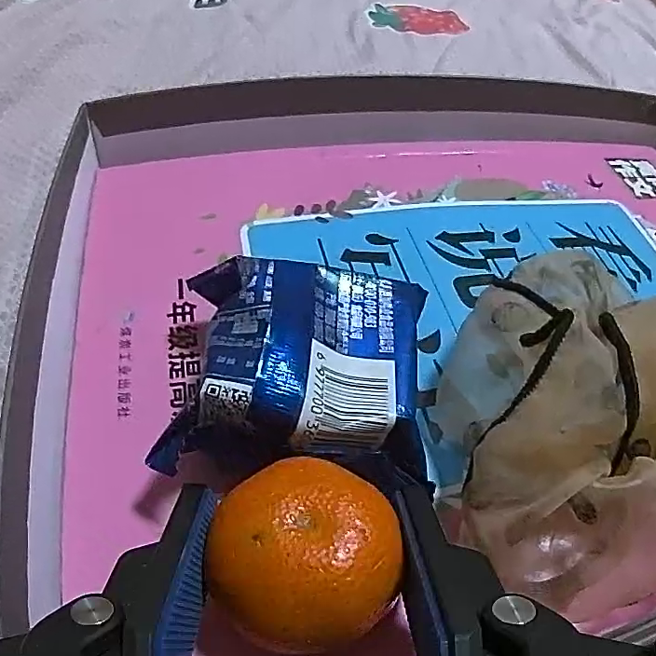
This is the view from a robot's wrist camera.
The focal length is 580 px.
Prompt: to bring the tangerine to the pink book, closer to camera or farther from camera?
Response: farther

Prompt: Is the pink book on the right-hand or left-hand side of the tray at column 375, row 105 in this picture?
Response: left

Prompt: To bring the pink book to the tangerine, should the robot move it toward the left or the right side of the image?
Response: right

